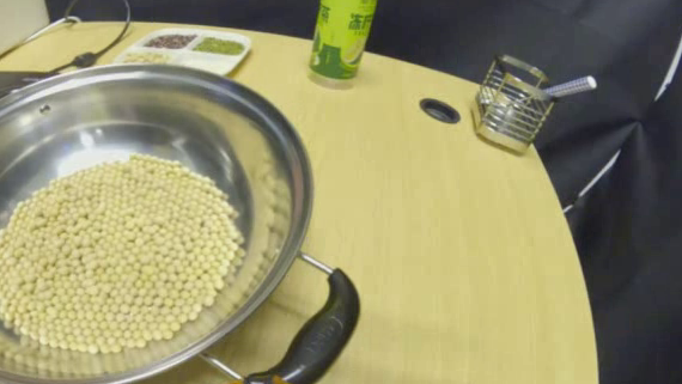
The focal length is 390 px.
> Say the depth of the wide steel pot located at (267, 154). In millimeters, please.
Approx. 267 mm
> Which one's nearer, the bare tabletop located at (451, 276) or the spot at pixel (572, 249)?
The bare tabletop located at (451, 276)
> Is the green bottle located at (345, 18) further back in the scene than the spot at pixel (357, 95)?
No
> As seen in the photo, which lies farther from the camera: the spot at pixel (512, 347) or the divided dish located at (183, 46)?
The divided dish located at (183, 46)
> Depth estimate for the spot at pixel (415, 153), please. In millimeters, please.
Approx. 412 mm
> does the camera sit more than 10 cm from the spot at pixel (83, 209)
Yes
